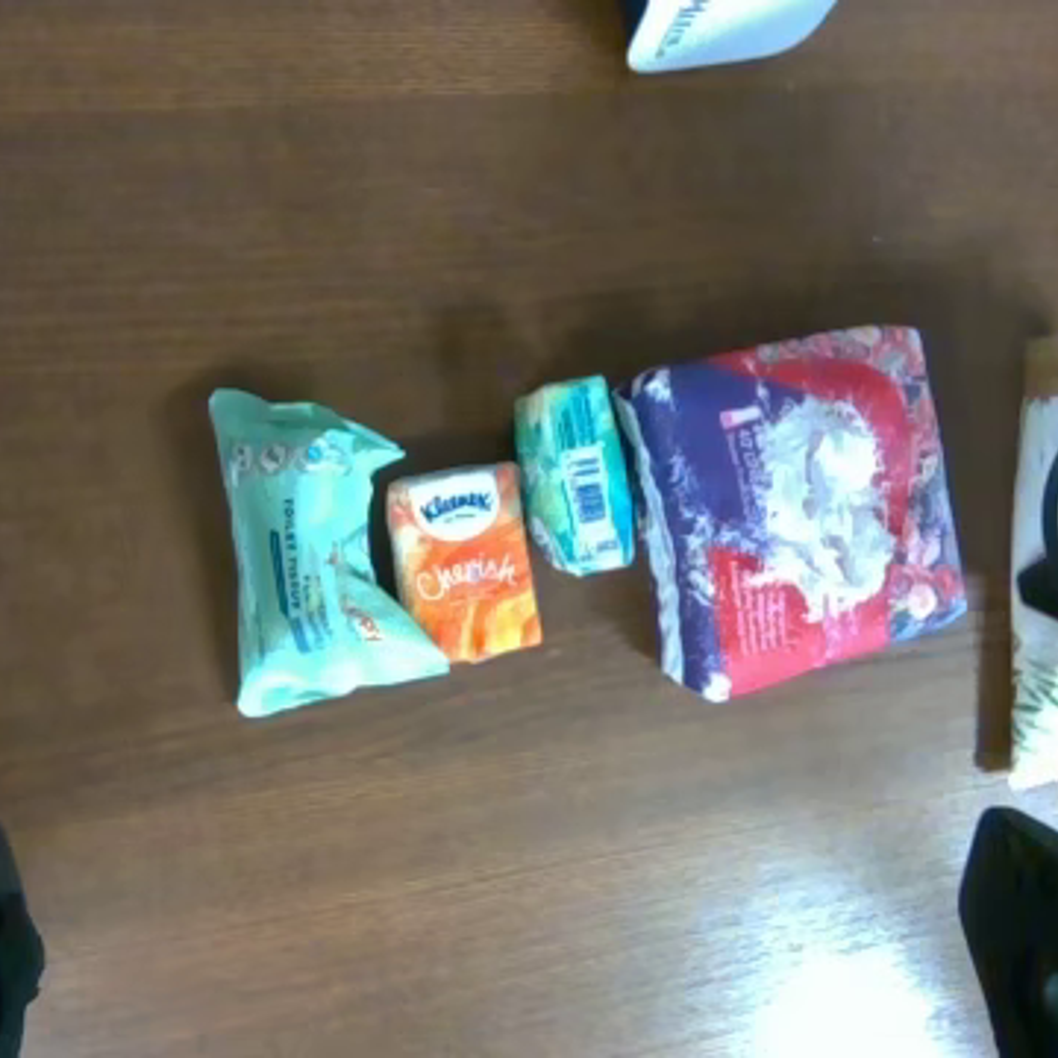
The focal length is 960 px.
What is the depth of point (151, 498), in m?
0.38
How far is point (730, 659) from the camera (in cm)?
37.4
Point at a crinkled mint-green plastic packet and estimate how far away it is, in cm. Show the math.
Position in the image: (330, 642)
Endpoints: (316, 406), (344, 693)
Apparent span = √((344 - 316)² + (693 - 406)²) = 288 px
Real span ≈ 11.1 cm
Distance from the camera = focal length × real span / apparent span = 960 × 11.1 / 288 = 37.0 cm
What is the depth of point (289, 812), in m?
0.40
